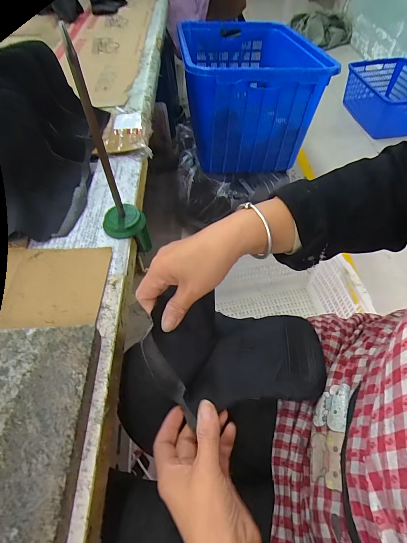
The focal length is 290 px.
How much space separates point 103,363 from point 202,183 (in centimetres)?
97.4

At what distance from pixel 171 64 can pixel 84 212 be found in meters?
1.701

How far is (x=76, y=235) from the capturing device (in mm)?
434

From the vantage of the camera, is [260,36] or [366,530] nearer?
[366,530]

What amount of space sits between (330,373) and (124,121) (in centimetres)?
60.8

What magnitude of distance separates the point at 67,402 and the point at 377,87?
2704 millimetres

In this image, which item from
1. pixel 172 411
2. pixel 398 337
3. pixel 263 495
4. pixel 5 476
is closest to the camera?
pixel 398 337

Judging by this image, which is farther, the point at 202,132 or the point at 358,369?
the point at 202,132

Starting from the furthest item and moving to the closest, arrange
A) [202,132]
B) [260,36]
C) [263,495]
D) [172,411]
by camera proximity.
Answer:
1. [260,36]
2. [202,132]
3. [263,495]
4. [172,411]

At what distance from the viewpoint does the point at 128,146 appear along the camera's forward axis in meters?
0.552

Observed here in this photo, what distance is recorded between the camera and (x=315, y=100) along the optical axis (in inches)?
40.35

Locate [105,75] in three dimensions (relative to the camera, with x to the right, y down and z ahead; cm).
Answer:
(-25.8, -51.6, 77.0)

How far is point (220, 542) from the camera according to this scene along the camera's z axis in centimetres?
22.0

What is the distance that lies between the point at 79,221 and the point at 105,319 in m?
0.182

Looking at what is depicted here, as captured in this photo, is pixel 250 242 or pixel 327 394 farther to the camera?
pixel 327 394

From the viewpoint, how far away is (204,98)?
0.983 metres

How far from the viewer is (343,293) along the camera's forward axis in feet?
3.330

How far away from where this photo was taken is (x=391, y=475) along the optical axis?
165 millimetres

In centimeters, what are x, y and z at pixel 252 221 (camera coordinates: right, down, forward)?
(4.8, -4.9, 28.8)

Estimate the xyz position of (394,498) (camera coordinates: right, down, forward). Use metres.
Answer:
(0.104, 0.123, 0.158)

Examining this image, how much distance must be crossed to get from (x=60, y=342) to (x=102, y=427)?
9.6 cm

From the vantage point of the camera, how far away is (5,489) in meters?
0.236

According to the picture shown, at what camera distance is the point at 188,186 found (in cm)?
123.6
